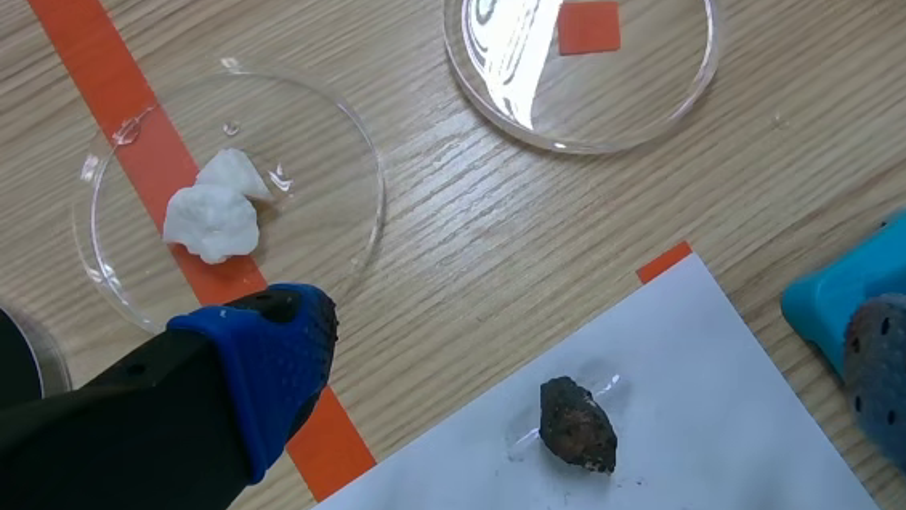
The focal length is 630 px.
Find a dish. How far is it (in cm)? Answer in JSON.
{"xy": [345, 153], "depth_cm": 20.2}
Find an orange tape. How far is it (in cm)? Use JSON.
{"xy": [72, 0], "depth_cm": 21.0}
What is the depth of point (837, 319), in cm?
18.1
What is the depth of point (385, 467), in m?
0.182
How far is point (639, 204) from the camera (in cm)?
20.2
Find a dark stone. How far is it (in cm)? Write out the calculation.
Pixel: (576, 422)
Edge pixels: (576, 466), (580, 386)
Apparent size = sqrt((580 - 576)^2 + (466 - 386)^2) = 80 px
Actual size ≈ 2.2 cm
Depth = focal length * actual size / apparent size = 630 * 2.2 / 80 = 17.3 cm
